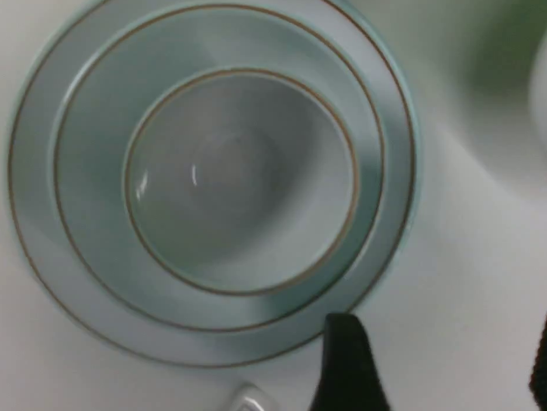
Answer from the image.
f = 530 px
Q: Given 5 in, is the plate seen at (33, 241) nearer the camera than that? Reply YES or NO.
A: NO.
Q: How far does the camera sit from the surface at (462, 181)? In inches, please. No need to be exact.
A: 11
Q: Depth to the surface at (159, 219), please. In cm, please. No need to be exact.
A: 25
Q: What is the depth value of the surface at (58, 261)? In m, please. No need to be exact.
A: 0.25
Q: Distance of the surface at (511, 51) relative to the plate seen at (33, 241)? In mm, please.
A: 245
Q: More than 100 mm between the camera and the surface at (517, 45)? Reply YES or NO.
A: YES.
